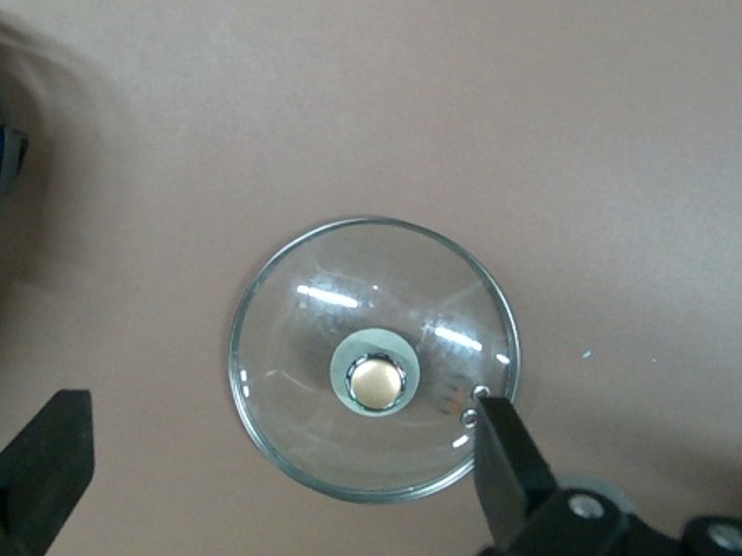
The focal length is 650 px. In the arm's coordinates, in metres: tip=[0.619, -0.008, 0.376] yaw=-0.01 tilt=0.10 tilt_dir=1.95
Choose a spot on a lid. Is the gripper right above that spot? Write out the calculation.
Lid: pixel (371, 333)
Spot straight below the gripper: (333, 262)
Offset right in the image ≈ 0.031 m
Offset up in the image ≈ -0.054 m
Image right, in the arm's axes = (cos(yaw), sin(yaw)) = (cos(-0.01), sin(-0.01)) = (1.000, -0.010)
Image up, in the arm's axes = (-sin(yaw), cos(yaw)) = (0.010, 1.000)
Move = offset right * image right + offset up * image up = 0.031 * (1.000, -0.010) + (-0.054) * (0.010, 1.000) = (0.030, -0.054) m
New position = tip + move = (0.619, -0.008) + (0.030, -0.054) = (0.649, -0.062) m
Length of the move = sqrt(0.030^2 + (-0.054)^2) = 0.062 m
Lined up (within 0.02 m)? 0.062 >= 0.02, so no
